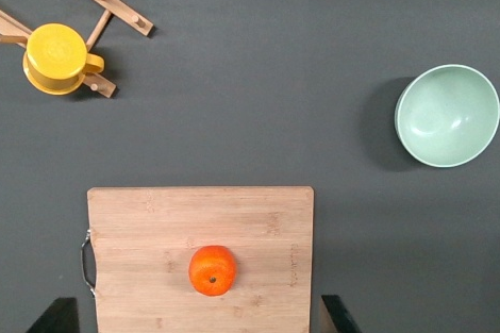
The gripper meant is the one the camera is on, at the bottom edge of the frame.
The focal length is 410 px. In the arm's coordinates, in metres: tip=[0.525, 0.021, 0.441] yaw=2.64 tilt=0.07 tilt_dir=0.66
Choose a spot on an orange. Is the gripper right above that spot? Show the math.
Orange: at (213, 269)
Spot straight below the gripper: (227, 164)
Gap right in the image ≈ -0.020 m
Gap up in the image ≈ -0.134 m
Image right, in the arm's axes = (cos(yaw), sin(yaw)) = (cos(2.64), sin(2.64)) = (-0.877, 0.481)
Image up, in the arm's axes = (-sin(yaw), cos(yaw)) = (-0.481, -0.877)
Move = gap right × image right + gap up × image up = -0.020 × (-0.877, 0.481) + (-0.134) × (-0.481, -0.877) = (0.082, 0.108) m
Target = tip + move = (0.525, 0.021) + (0.082, 0.108) = (0.607, 0.129) m
Length of the move = √(0.082² + 0.108²) = 0.136 m
Lined up (within 0.02 m)? 0.136 ≥ 0.02, so no
